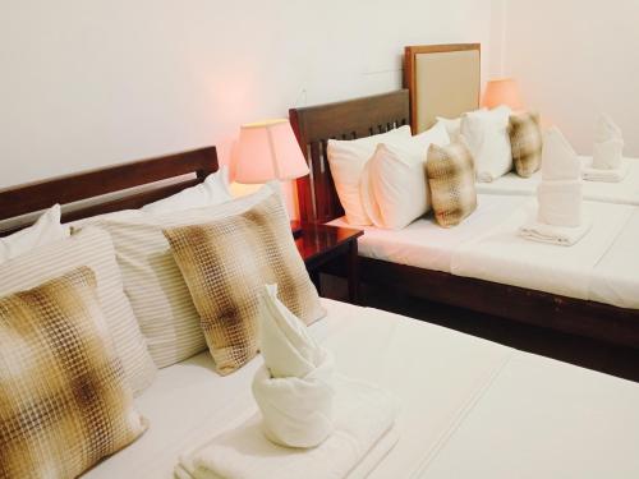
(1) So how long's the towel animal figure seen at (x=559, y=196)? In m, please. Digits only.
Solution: 0.37
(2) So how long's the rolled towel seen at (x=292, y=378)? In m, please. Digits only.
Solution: 0.33
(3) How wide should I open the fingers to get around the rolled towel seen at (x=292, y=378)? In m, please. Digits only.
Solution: 0.16
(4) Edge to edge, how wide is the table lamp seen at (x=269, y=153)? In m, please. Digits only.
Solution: 0.22
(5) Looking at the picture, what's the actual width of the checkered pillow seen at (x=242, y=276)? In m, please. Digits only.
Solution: 0.41
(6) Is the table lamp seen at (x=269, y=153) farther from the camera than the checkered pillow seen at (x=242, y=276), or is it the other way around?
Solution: table lamp
